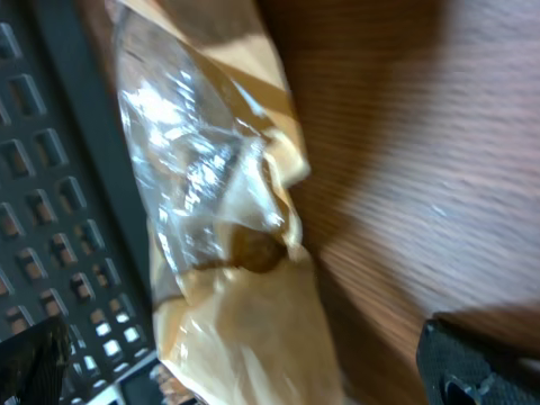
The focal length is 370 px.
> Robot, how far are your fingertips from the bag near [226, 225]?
0.032 meters
